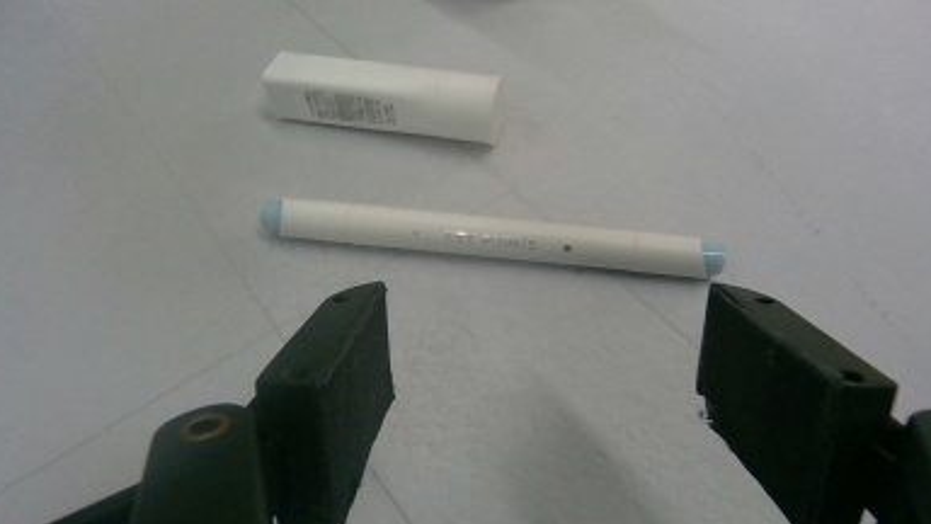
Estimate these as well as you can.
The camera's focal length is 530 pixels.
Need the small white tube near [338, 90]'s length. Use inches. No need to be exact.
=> around 3in
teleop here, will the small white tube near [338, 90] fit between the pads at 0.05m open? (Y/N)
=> Y
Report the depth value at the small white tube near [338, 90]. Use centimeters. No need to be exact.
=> around 19cm
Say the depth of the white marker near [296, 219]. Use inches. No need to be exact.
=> around 7in
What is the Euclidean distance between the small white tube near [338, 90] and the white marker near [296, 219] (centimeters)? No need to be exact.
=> around 6cm
